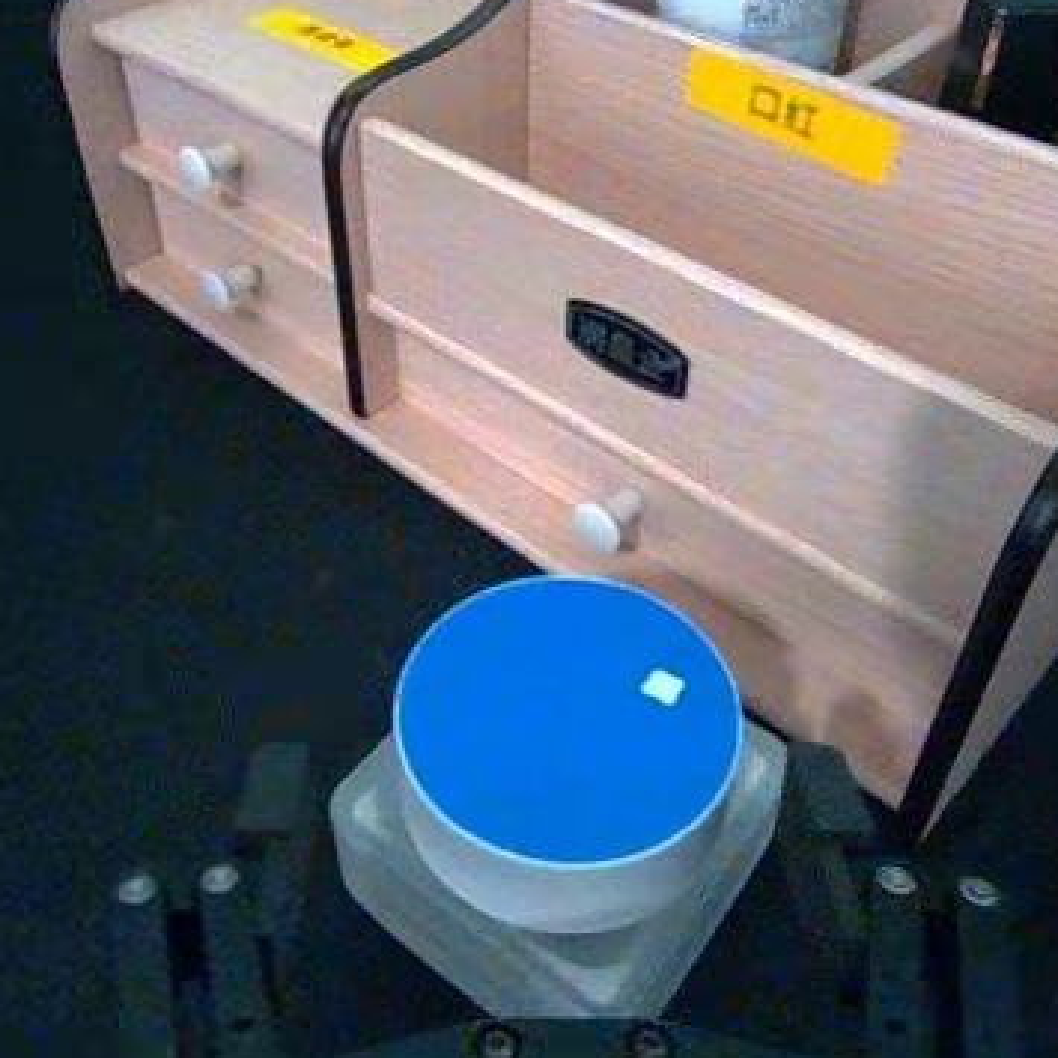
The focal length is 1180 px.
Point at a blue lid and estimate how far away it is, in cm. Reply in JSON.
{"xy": [570, 728], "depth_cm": 17.8}
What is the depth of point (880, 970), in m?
0.127
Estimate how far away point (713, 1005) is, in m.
0.202
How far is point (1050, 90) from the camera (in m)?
0.230
